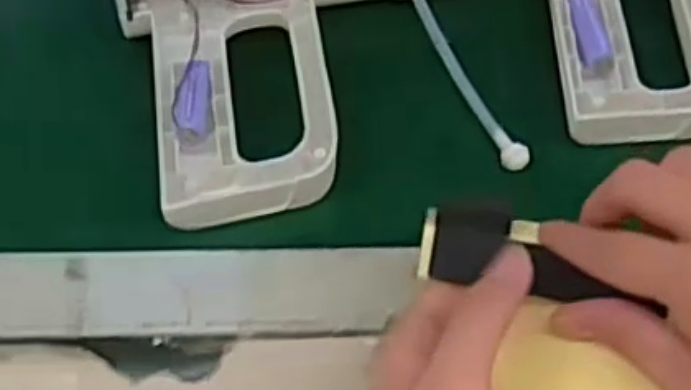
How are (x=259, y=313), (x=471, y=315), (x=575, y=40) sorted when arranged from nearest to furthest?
(x=471, y=315) → (x=259, y=313) → (x=575, y=40)

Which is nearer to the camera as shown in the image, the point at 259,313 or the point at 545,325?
the point at 545,325

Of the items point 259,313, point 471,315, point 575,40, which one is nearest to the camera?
point 471,315

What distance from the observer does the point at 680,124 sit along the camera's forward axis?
1.551ft

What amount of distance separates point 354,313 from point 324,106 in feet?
0.333

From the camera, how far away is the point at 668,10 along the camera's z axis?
1.703 ft

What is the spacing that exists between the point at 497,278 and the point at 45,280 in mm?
215

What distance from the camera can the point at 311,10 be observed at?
0.492 meters

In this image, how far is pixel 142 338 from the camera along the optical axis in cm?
41.9

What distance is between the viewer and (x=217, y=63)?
467mm

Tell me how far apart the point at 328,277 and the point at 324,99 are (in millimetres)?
88

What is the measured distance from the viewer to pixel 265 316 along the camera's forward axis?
1.418 ft

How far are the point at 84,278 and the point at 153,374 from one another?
59 mm

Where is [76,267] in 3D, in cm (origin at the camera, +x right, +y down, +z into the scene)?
(-12.5, 3.3, 43.5)

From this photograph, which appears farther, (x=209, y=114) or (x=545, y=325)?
(x=209, y=114)

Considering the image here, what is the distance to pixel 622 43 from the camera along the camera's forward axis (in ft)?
1.605

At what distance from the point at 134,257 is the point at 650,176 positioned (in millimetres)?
234

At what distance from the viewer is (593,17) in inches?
19.71

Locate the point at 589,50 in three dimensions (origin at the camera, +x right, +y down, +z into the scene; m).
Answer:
(0.130, -0.077, 0.490)

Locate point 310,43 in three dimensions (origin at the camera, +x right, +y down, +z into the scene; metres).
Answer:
(-0.019, -0.080, 0.482)

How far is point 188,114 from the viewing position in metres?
0.453

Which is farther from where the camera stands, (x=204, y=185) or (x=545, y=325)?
(x=204, y=185)

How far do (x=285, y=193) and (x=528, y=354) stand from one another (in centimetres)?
14.4
